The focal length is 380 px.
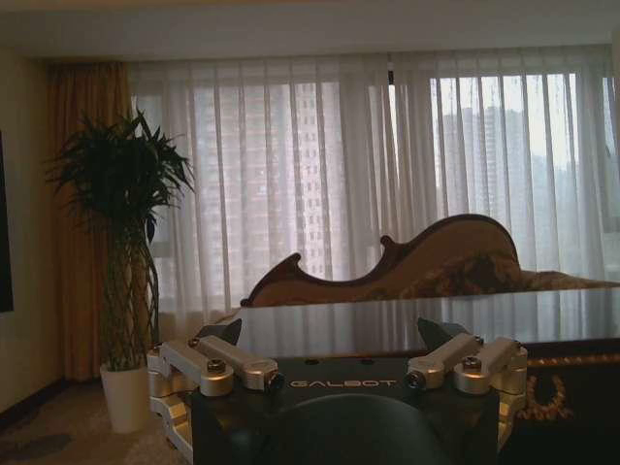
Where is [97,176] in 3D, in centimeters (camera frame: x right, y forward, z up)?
(-111.8, 200.3, 29.6)

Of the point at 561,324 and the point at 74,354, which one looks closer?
the point at 561,324

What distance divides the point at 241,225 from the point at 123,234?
3.048 feet

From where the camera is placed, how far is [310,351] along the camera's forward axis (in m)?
0.599

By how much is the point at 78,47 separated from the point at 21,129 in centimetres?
63.4

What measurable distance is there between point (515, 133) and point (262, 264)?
219.8 cm

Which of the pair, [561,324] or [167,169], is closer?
[561,324]

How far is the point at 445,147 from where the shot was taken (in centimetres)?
294.4

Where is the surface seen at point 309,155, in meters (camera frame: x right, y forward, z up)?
(-0.008, 2.884, 0.576)

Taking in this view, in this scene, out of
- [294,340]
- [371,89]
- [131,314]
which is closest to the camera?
[294,340]

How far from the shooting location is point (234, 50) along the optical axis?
261.1cm

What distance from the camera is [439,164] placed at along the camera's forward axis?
2947 millimetres

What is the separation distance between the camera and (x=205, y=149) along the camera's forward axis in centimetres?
286.3

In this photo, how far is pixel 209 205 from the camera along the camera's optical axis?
9.385 ft

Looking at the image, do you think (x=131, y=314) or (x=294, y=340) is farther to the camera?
(x=131, y=314)

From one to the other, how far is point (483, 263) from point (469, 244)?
23.2 centimetres

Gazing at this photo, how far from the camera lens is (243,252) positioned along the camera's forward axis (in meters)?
2.863

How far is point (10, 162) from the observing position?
230.5 cm

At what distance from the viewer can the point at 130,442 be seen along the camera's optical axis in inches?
75.81

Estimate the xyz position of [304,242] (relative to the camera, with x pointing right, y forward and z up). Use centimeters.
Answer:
(-4.4, 288.0, -7.4)

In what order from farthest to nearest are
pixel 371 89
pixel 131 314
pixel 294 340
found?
pixel 371 89, pixel 131 314, pixel 294 340

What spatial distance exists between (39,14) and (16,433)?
2.266 metres

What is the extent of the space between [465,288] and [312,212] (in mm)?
1264
